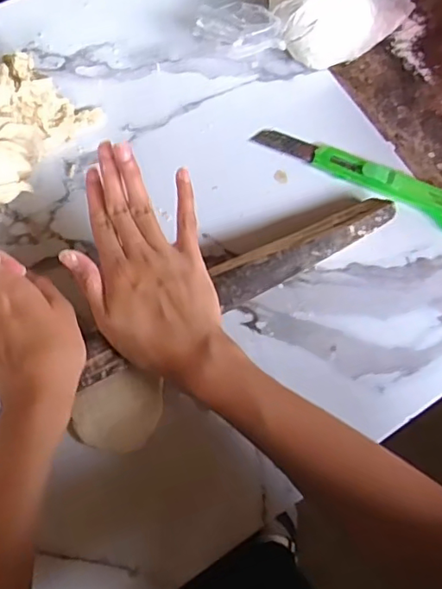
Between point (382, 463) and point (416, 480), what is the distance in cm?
2.1

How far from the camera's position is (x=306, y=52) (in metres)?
0.49

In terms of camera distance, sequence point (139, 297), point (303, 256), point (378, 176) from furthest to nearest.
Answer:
point (378, 176) > point (303, 256) > point (139, 297)

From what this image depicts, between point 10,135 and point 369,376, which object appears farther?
point 369,376

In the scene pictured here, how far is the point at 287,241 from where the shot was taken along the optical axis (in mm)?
443

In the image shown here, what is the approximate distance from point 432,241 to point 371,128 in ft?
0.39

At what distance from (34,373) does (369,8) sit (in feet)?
1.39

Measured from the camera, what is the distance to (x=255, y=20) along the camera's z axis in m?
0.47

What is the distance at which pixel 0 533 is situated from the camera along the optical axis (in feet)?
0.95

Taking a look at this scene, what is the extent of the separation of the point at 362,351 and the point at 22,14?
0.42 metres

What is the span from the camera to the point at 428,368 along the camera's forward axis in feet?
1.49

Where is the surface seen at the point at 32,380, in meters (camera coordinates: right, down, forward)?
(-0.116, 0.053, 0.333)

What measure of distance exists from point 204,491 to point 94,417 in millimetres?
95

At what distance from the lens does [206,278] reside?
391 millimetres

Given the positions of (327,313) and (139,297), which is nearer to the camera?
(139,297)

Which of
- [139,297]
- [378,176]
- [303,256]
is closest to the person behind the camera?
[139,297]

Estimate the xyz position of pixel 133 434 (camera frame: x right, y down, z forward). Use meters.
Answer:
(-0.065, 0.102, 0.404)

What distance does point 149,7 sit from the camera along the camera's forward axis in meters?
0.51

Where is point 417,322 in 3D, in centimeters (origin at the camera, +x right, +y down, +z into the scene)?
(15.7, 2.2, 46.4)

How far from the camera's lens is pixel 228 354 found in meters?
0.37

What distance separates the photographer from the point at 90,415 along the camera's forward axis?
396mm

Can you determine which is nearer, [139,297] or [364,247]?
[139,297]

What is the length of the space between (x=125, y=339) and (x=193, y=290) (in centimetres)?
5.8
